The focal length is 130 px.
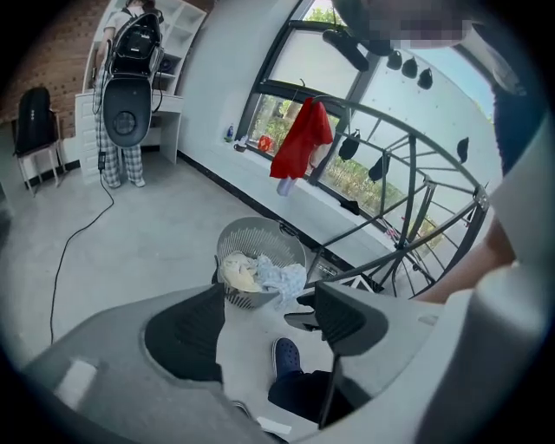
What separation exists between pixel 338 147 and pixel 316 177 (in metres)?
0.313

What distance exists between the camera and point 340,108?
76.5 centimetres

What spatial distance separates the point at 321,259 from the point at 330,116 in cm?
116.9

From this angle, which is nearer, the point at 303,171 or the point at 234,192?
the point at 303,171

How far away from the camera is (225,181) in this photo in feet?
3.934

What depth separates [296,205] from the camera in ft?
3.160

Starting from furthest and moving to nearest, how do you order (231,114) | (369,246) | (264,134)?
(264,134), (231,114), (369,246)

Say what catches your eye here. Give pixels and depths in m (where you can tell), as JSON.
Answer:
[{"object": "red garment", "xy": [303, 140], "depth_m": 0.470}, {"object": "basket", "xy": [261, 242], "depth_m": 0.658}, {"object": "dark metal drying rack", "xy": [411, 176]}]

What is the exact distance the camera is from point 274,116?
3.584ft

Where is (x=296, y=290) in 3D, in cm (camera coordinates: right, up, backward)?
(6.9, -21.4, -36.5)

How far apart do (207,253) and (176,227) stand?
0.892 ft

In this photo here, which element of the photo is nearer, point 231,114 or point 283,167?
point 283,167

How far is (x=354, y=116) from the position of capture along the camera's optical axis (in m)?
0.796

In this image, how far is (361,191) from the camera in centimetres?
102.4

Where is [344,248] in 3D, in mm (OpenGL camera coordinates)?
(534, -213, -902)

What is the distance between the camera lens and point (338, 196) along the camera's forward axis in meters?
1.056

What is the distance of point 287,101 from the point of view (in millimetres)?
973

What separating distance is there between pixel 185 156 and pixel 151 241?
1290mm
